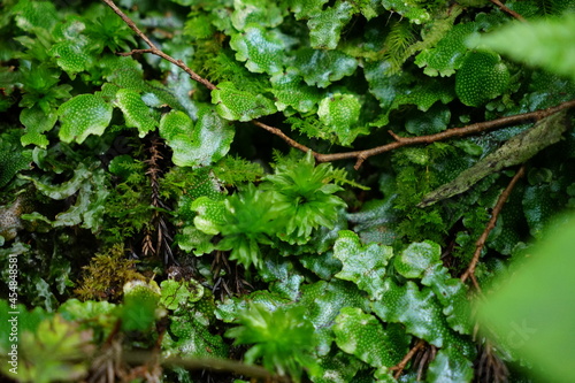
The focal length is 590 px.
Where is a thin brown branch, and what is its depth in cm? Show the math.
Pixel: (490, 227)
Opposite edges: (465, 281), (523, 165)
Size in the image = √((523 - 465)² + (281 - 165)²) = 130 px
Physical size ≈ 2.8 cm
Distance = focal length · physical size / size in the image = 590 · 2.8 / 130 = 12.7 cm
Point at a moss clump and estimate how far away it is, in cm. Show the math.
Pixel: (107, 275)
Opposite edges: (79, 298), (130, 259)
Size in the image = √((130 - 79)² + (298 - 259)²) = 64 px
Physical size ≈ 1.4 cm
Distance = focal length · physical size / size in the image = 590 · 1.4 / 64 = 12.9 cm
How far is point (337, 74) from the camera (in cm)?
14.3
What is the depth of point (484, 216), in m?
0.128
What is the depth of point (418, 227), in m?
0.132
